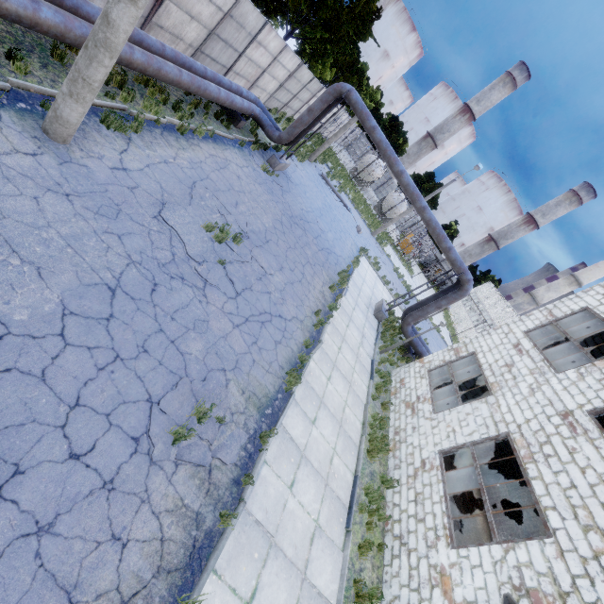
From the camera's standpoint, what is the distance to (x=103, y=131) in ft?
24.6

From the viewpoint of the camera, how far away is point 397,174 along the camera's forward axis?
14.6 m

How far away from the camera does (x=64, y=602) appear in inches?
132

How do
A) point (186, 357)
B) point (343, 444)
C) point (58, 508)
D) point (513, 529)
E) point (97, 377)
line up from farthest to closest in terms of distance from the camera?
point (513, 529)
point (343, 444)
point (186, 357)
point (97, 377)
point (58, 508)

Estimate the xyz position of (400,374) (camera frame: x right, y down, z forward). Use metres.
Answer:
(4.76, 3.49, 14.59)

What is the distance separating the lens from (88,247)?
5.65 meters

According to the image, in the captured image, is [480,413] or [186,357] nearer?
[186,357]

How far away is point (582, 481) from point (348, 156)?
52.7 metres

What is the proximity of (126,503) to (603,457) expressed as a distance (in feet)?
31.2

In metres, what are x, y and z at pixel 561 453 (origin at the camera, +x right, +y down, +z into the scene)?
(6.27, 3.67, 7.31)

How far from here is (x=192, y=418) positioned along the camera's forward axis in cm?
560

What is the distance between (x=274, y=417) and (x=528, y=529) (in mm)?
15647

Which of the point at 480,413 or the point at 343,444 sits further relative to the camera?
the point at 480,413

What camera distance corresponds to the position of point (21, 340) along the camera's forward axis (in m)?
4.19

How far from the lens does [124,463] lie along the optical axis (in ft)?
14.5

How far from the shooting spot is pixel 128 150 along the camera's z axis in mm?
7898

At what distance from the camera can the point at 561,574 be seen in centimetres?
560

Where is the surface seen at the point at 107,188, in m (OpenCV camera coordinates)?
(-4.33, -2.53, 6.71)

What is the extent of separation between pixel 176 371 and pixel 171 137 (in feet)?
26.4

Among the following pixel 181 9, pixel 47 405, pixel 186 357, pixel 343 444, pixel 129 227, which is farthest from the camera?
pixel 181 9

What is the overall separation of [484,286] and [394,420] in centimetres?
4719

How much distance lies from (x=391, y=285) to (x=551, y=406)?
17.7 m

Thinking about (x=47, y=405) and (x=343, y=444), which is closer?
(x=47, y=405)
